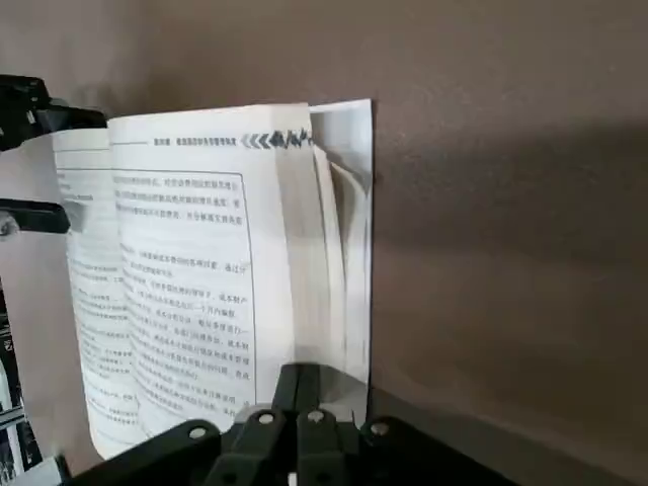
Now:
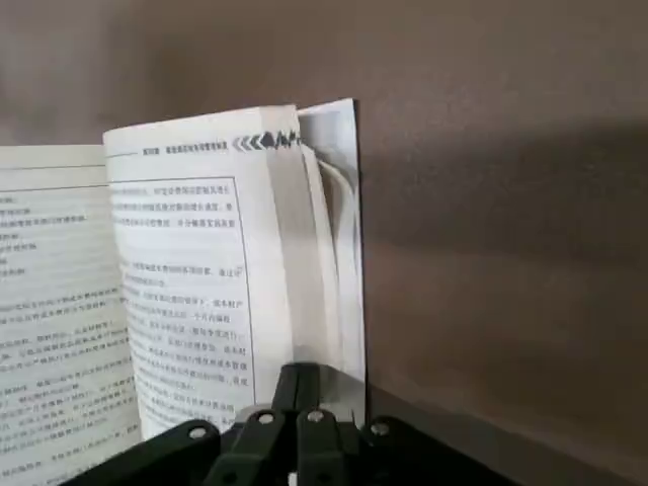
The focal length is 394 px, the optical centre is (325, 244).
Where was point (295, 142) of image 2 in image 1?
[306, 142]
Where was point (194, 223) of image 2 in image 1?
[203, 217]
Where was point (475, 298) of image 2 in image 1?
[481, 298]
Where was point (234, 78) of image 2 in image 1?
[246, 80]
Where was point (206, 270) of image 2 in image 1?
[212, 265]
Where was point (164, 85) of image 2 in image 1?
[177, 86]
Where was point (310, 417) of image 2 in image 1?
on the gripper
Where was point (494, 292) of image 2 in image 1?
[500, 292]
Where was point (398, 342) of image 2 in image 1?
[404, 342]
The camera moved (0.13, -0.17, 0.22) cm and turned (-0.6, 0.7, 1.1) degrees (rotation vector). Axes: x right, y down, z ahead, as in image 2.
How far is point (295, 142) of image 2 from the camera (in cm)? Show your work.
Same point in image 1: (306, 142)
Lens distortion: small
Corrected for the turn = (306, 142) rotated by (0.6, -0.7, -1.1) degrees = (299, 138)
Shift in x = 299 − 295 = 4 px, too small to triangulate
Estimated depth ≈ 13.0 cm
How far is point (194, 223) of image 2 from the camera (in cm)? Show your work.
Same point in image 1: (203, 217)
Lens distortion: small
Corrected for the turn = (203, 217) rotated by (0.6, -0.7, -1.1) degrees = (197, 215)
Shift in y = 215 − 223 = -8 px, too small to triangulate
Estimated depth ≈ 14.7 cm
